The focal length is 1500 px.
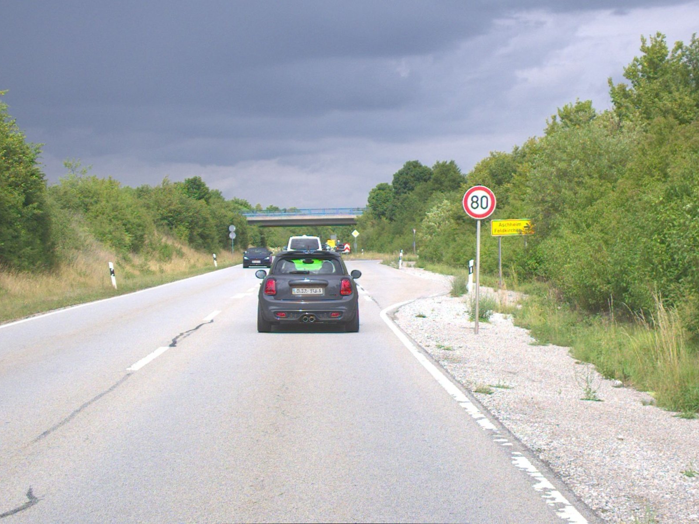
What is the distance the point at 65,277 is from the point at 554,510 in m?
44.8

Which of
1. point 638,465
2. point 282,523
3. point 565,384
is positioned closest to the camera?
point 282,523

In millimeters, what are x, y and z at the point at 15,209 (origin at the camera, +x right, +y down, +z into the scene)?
(-11347, -1769, 50839)

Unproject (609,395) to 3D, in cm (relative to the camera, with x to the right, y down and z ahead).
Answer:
(295, 150, 1702)

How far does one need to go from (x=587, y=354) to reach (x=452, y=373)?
7123 millimetres

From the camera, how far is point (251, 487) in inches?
374

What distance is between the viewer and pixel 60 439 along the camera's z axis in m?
11.6

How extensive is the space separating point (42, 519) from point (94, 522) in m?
0.29

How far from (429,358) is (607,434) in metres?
7.42

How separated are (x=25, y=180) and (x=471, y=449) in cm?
4335

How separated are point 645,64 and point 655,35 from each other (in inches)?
50.5

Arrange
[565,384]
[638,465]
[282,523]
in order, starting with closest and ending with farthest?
[282,523] < [638,465] < [565,384]

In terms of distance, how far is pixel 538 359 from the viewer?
21574 mm

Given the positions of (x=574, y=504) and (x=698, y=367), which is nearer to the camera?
(x=574, y=504)

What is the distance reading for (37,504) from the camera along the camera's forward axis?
8796 millimetres

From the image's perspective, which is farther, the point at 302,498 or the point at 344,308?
the point at 344,308

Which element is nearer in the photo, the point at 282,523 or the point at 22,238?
the point at 282,523

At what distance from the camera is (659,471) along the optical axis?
34.6 ft

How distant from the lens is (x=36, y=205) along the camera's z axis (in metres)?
52.8

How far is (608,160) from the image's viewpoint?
43.8 meters

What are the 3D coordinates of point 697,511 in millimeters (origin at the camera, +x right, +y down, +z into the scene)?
(2088, 1490, 8996)

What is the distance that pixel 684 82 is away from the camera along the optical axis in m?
49.4

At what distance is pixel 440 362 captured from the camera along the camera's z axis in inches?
750
